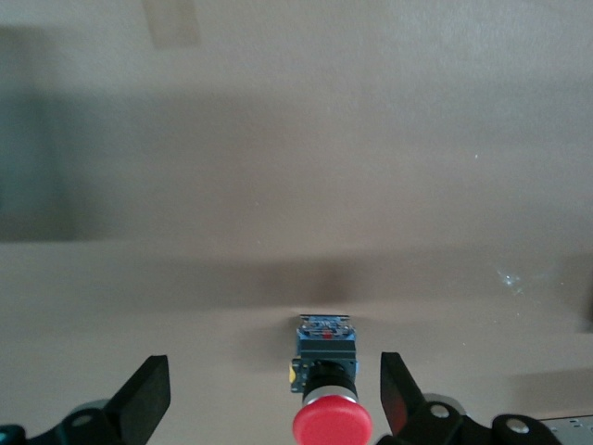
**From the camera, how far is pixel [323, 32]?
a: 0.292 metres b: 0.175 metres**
b

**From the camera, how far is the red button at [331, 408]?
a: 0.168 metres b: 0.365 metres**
a

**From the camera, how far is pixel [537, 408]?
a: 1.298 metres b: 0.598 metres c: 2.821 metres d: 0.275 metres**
d

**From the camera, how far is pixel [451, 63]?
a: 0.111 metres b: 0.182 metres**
b

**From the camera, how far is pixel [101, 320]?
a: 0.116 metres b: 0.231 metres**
b

